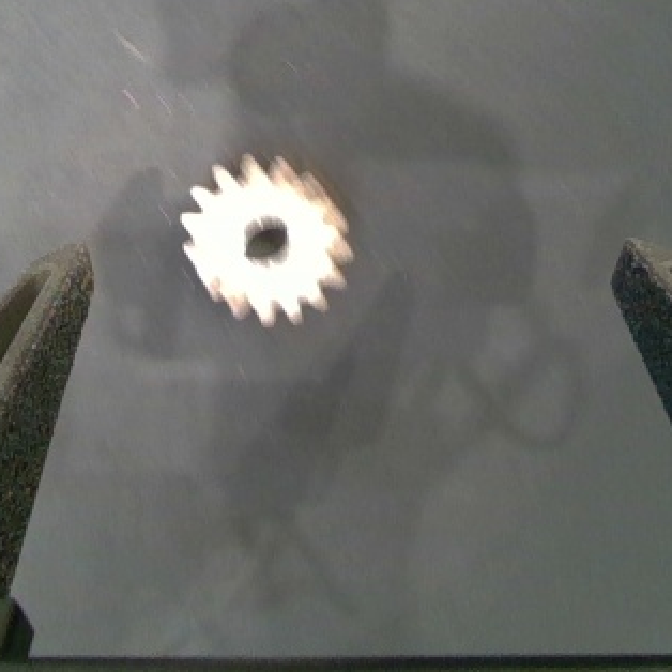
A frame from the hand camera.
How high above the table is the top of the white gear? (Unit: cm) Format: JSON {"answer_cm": 2.3}
